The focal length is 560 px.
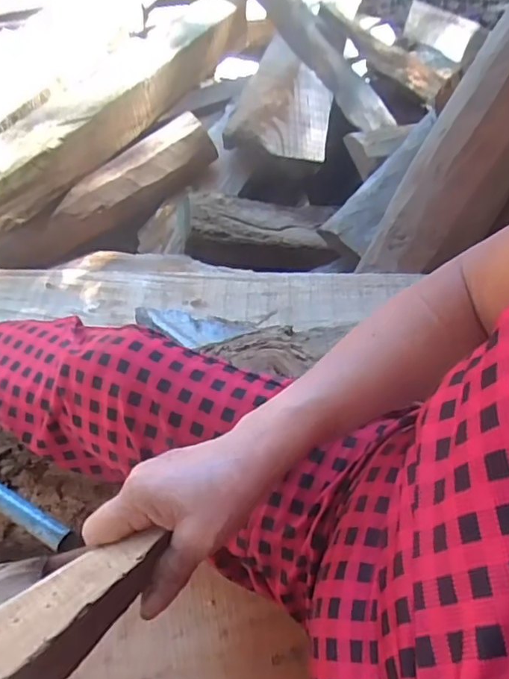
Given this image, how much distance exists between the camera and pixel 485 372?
240 millimetres

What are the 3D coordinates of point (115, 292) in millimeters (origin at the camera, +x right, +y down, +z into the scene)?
(-202, -68, 845)

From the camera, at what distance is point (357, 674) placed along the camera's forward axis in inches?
11.95

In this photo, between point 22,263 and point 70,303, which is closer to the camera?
point 70,303

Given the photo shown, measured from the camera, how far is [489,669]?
0.197 m

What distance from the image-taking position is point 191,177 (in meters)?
1.147

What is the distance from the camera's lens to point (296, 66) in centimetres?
130.4

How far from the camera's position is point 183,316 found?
0.725 metres

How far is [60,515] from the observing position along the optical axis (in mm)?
593

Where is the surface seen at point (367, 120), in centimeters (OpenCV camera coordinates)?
(24.1, -46.3, 118.1)

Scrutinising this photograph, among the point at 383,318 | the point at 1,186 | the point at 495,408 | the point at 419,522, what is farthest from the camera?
the point at 1,186

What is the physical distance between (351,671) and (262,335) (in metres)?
0.367

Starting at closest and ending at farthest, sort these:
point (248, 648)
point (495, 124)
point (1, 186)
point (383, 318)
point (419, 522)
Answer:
point (419, 522), point (383, 318), point (248, 648), point (495, 124), point (1, 186)

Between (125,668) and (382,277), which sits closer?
(125,668)

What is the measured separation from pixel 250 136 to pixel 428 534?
40.16 inches

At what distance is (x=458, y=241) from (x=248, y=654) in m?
0.622

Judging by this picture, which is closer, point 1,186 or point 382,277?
point 382,277

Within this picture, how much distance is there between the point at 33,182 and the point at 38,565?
0.700 metres

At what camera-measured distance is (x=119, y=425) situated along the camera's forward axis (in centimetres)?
48.1

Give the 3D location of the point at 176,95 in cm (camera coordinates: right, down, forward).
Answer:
(-16.9, -54.1, 127.3)

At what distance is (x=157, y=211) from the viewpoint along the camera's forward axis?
3.640 feet

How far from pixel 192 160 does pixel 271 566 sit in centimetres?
87.3

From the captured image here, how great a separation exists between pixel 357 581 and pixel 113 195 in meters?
0.928
